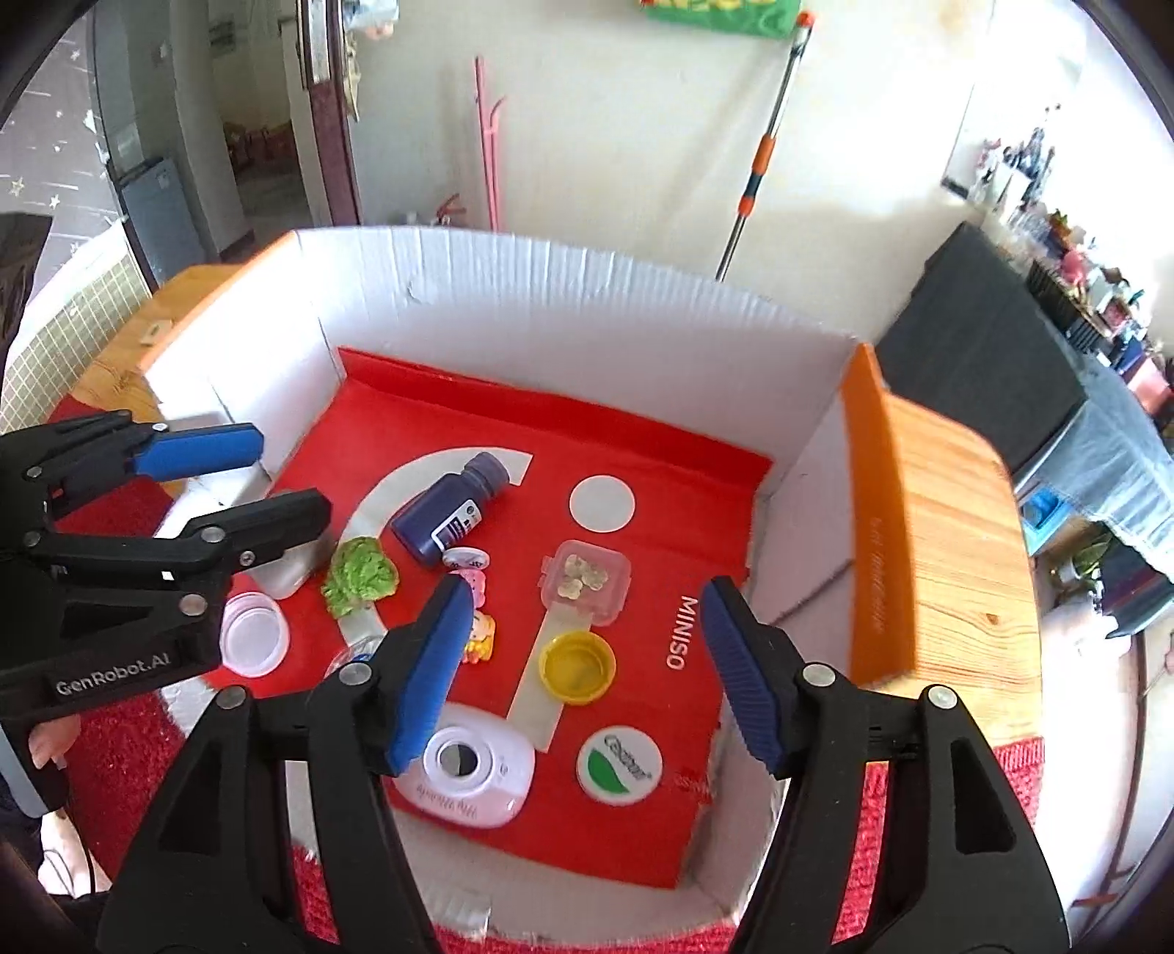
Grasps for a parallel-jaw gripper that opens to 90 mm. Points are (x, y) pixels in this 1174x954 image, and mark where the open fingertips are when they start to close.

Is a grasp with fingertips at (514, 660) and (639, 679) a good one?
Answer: Yes

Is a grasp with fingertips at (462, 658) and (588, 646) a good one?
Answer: No

